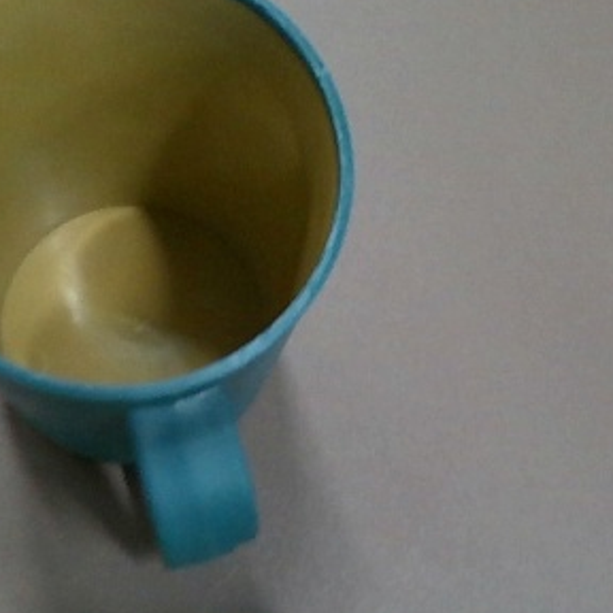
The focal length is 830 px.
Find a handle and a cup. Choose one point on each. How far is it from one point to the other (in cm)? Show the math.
Handle: pixel (190, 454), depth ≈ 14.0 cm
Cup: pixel (105, 156), depth ≈ 20.6 cm
Offset in the image plane ≈ 7.6 cm
Depth offset = 20.6 − 14.0 = 6.6 cm
Straight-line distance = √(offset in the image plane² + depth offset²) = √(7.6² + 6.6²) = 10.1 cm
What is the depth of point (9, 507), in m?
0.21
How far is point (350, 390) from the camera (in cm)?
23.3
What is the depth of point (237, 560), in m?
0.22
